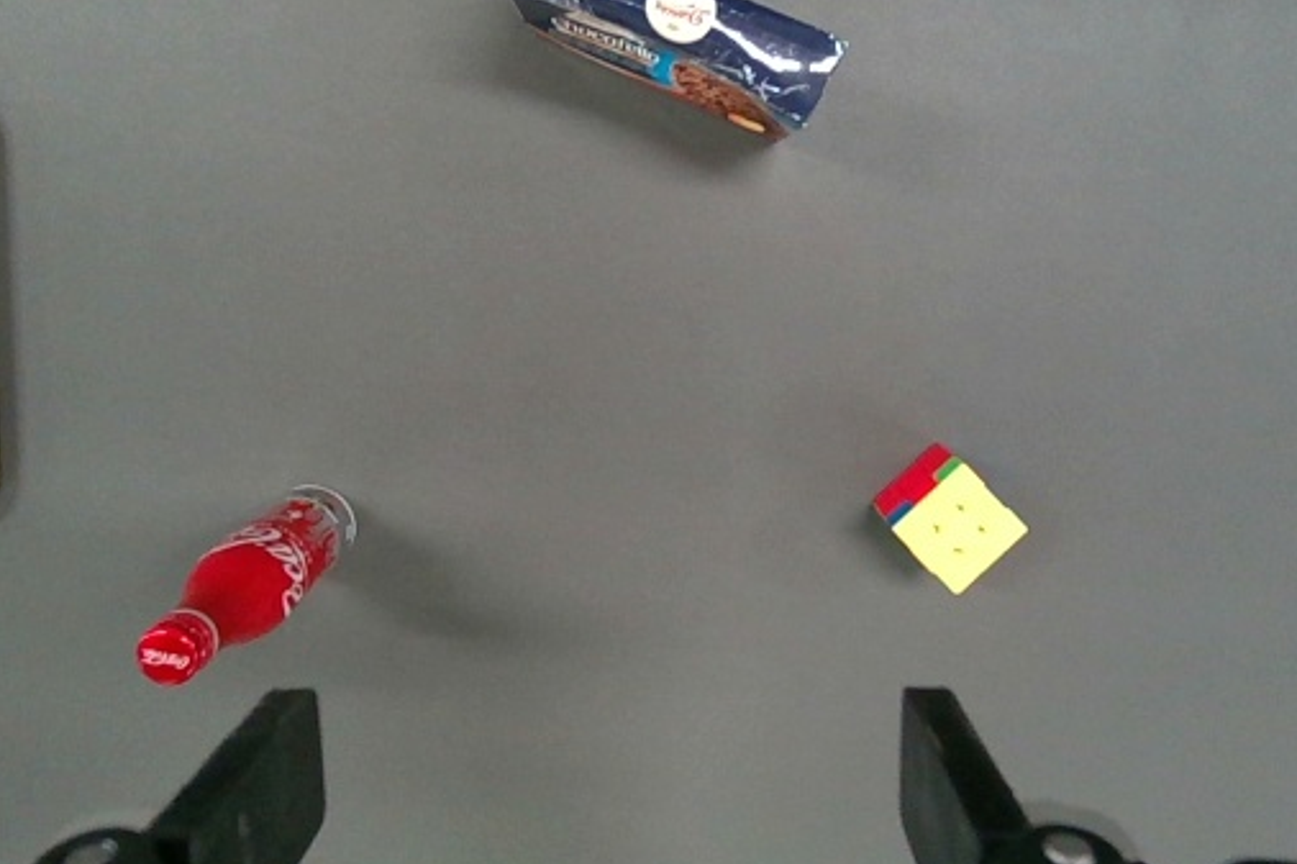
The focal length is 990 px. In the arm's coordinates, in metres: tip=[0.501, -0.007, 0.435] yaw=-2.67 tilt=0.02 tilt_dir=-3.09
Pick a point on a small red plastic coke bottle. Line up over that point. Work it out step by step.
Small red plastic coke bottle: at (249, 583)
Going straight down, the gripper lands at: (634, 354)
Error right in the picture ≈ -0.192 m
Error up in the picture ≈ -0.094 m
Picture right, in the arm's axes = (cos(yaw), sin(yaw)) = (cos(-2.67), sin(-2.67)) = (-0.891, -0.454)
Picture up, in the arm's axes = (-sin(yaw), cos(yaw)) = (0.454, -0.891)
Move = error right × picture right + error up × picture up = -0.192 × (-0.891, -0.454) + (-0.094) × (0.454, -0.891) = (0.128, 0.171) m
Goal = tip + move = (0.501, -0.007) + (0.128, 0.171) = (0.629, 0.164) m
Distance to move = √(0.128² + 0.171²) = 0.214 m
Lined up to begin with (within 0.02 m)? 0.214 ≥ 0.02, so no
